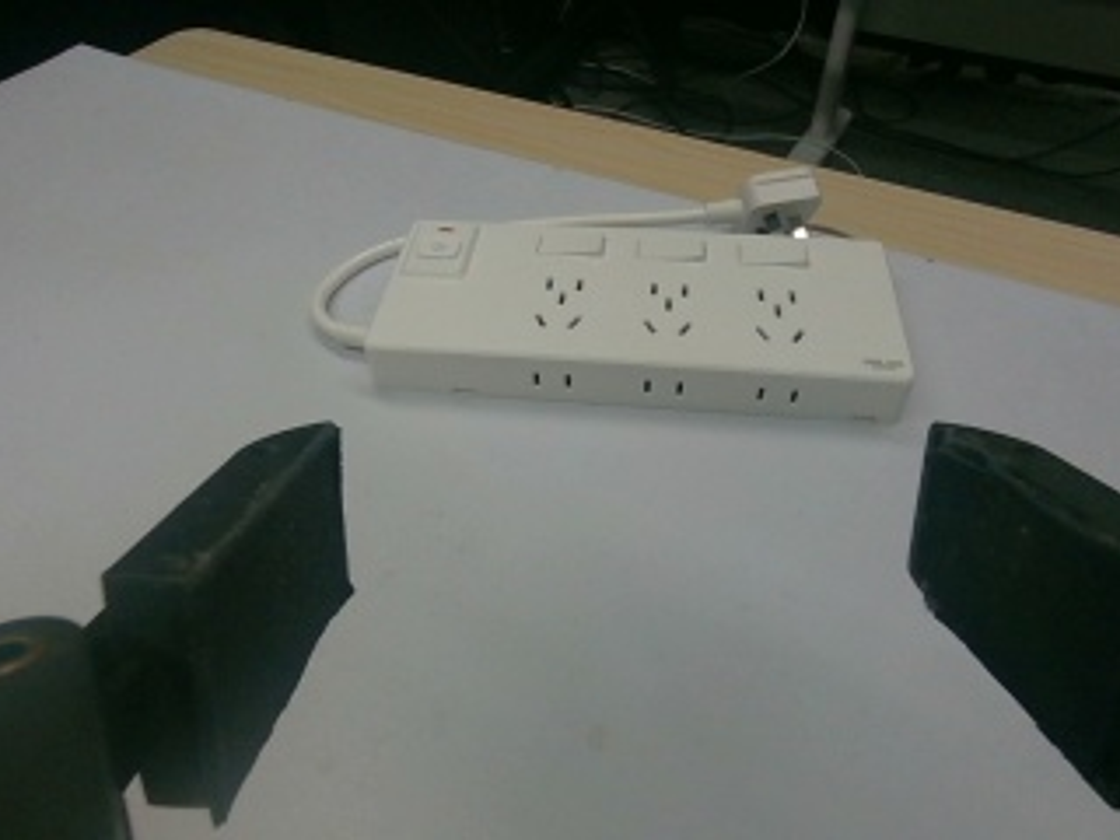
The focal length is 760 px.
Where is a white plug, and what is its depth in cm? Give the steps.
Location: (778, 194)
Edges: (743, 201), (820, 201)
Size in the image = 820 - 743 = 77 px
Real size ≈ 3.7 cm
Distance = focal length · real size / size in the image = 760 · 3.7 / 77 = 36.5 cm
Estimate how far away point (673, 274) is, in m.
0.324
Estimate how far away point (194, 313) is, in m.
0.356
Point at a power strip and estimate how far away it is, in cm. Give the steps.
Location: (666, 320)
Edges: (381, 304), (902, 332)
Size in the image = √((902 - 381)² + (332 - 304)²) = 522 px
Real size ≈ 21.0 cm
Distance = focal length · real size / size in the image = 760 · 21.0 / 522 = 30.6 cm
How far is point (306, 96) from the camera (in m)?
0.538
